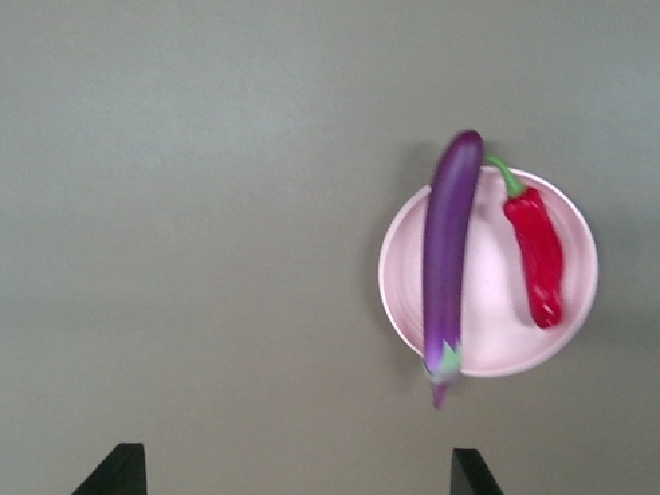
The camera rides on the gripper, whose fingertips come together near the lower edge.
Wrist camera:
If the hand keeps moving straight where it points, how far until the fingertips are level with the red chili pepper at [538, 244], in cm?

30.0

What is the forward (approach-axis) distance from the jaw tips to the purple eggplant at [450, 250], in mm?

287

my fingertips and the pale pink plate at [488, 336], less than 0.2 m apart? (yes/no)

No

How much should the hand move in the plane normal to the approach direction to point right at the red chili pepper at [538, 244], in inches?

right: 7.6 and up: 2.7

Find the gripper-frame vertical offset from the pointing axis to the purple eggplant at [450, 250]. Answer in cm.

up: 6.5

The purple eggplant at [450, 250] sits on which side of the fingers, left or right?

right

